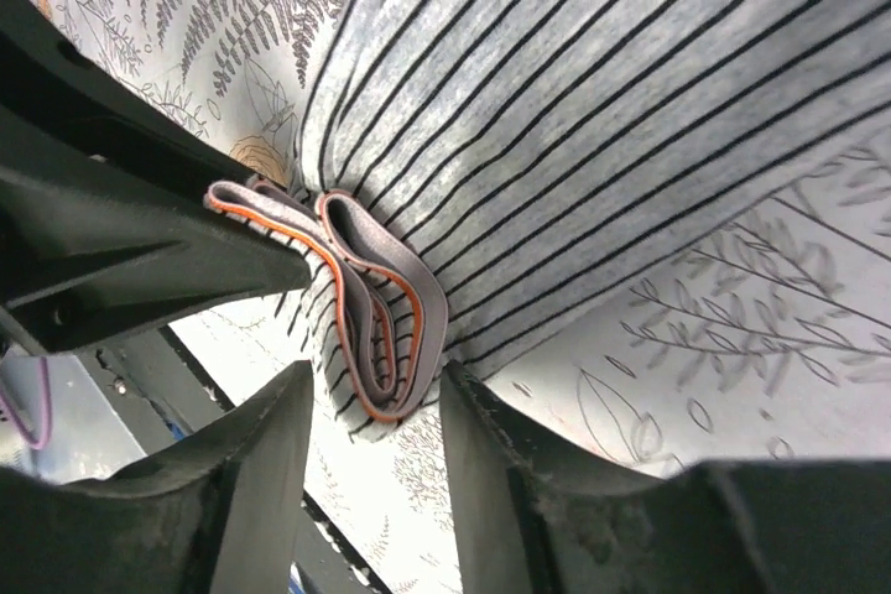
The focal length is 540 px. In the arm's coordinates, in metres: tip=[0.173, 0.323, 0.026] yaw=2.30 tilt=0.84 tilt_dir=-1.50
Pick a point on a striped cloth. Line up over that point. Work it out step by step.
Striped cloth: pixel (548, 133)
Where the gripper would land: (374, 368)
Offset right in the image ~ 0.035 m
Offset up in the image ~ 0.063 m
Image right, in the arm's axes = (cos(yaw), sin(yaw)) = (cos(2.30), sin(2.30)) = (-0.666, 0.746)
Image up, in the arm's axes = (-sin(yaw), cos(yaw)) = (-0.746, -0.666)
Move = offset right * image right + offset up * image up = 0.035 * (-0.666, 0.746) + 0.063 * (-0.746, -0.666) = (-0.070, -0.016) m
Target = tip + move = (0.173, 0.323) + (-0.070, -0.016) = (0.103, 0.307) m
Length of the move = sqrt((-0.070)**2 + (-0.016)**2) = 0.072 m
Lined up already (within 0.02 m)? 0.072 >= 0.02, so no
